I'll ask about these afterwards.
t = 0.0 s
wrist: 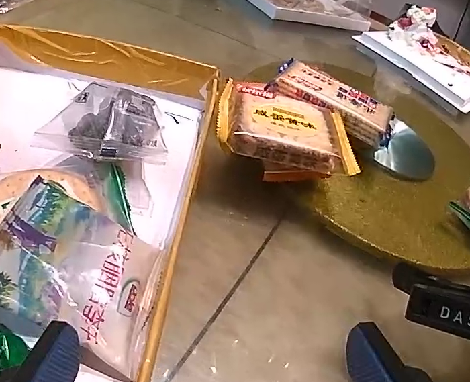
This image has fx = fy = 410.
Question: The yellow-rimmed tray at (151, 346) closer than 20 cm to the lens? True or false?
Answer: True

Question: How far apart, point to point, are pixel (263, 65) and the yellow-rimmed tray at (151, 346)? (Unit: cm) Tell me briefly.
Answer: roughly 42.2 cm

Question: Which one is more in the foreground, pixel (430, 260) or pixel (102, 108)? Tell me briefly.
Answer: Pixel (102, 108) is in front.

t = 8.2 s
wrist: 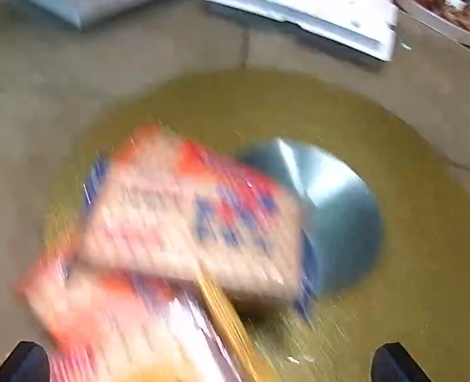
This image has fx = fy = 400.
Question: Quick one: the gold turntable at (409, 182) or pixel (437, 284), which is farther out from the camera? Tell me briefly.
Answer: The gold turntable at (409, 182) lies farther out.

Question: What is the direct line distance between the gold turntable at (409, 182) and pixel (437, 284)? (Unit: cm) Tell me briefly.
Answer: Approximately 9.1 cm.

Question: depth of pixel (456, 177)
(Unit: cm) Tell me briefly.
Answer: Depth: 32.2 cm.

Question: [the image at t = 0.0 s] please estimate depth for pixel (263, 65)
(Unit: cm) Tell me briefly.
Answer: It's roughly 50.0 cm from the lens.

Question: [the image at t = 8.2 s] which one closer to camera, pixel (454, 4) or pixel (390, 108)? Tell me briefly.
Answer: I'd say pixel (390, 108).

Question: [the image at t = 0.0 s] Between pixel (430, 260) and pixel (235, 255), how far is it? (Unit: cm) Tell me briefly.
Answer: Roughly 16.0 cm.

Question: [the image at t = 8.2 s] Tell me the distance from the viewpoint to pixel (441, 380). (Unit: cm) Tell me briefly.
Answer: About 20.9 cm from the camera.

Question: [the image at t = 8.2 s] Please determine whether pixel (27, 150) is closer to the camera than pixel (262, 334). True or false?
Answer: False

